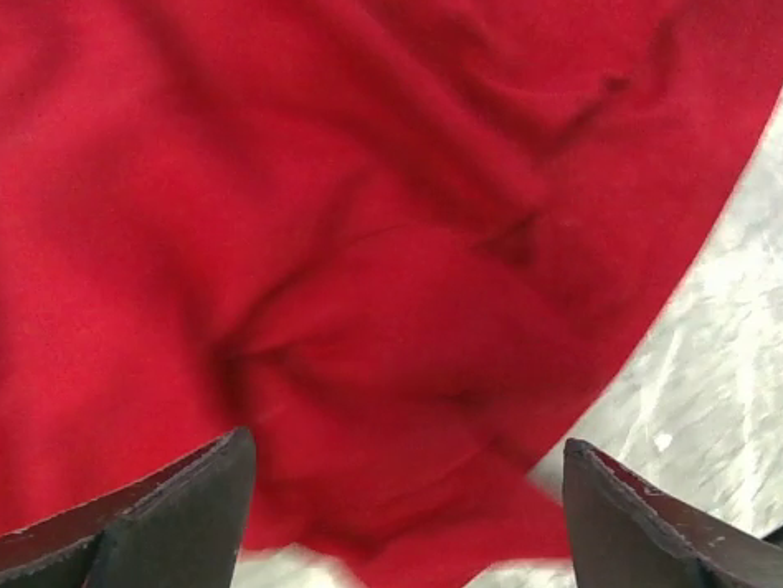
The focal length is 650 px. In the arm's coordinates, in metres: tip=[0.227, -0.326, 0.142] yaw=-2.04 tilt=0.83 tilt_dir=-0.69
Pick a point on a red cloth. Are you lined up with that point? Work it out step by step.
Red cloth: pixel (370, 220)
Going straight down, the gripper lands at: (360, 402)
Error right in the picture ≈ 0.004 m
Error up in the picture ≈ 0.066 m
Picture right, in the arm's axes = (cos(yaw), sin(yaw)) = (cos(-2.04), sin(-2.04)) = (-0.452, -0.892)
Picture up, in the arm's axes = (-sin(yaw), cos(yaw)) = (0.892, -0.452)
Move = error right · picture right + error up · picture up = 0.004 · (-0.452, -0.892) + 0.066 · (0.892, -0.452) = (0.057, -0.033) m
Target = tip + move = (0.227, -0.326) + (0.057, -0.033) = (0.284, -0.359) m
Length of the move = √(0.057² + (-0.033)²) = 0.066 m
Lined up (within 0.02 m)? 0.066 ≥ 0.02, so no
